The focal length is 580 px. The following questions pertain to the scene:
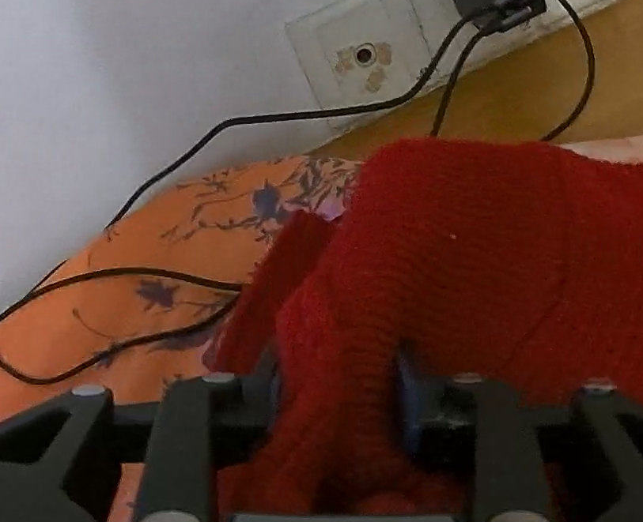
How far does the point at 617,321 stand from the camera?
0.490 ft

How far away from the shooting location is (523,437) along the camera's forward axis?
78mm

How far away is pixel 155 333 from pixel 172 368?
31mm

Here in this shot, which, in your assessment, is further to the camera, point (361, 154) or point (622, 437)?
point (361, 154)

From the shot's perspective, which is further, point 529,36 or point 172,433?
point 529,36

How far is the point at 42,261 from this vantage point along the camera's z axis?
43.4 centimetres

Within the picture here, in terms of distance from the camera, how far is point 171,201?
411 millimetres

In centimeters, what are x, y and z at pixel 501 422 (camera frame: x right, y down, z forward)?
(2.6, 2.4, 8.4)

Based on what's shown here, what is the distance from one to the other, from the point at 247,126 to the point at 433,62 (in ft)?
0.475

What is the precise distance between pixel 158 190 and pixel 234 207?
0.073m

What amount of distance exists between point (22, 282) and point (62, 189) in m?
0.093

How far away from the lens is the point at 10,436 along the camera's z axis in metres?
0.078

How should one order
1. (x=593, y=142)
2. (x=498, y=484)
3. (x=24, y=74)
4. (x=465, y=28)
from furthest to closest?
(x=465, y=28) → (x=24, y=74) → (x=593, y=142) → (x=498, y=484)

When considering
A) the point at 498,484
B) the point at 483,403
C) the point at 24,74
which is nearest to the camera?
the point at 498,484

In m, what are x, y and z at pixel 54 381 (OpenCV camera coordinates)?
(-0.169, 0.078, 0.346)

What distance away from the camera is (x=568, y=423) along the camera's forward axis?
3.49 inches

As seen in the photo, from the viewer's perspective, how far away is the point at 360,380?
12.1 centimetres

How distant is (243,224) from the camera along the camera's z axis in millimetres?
377

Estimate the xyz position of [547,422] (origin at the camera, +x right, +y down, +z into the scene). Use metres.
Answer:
(0.037, 0.027, 0.090)

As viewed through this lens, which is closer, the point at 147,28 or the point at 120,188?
the point at 147,28

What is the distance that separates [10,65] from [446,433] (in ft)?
1.228

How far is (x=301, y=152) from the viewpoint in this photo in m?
0.442

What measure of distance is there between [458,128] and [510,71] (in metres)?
0.074
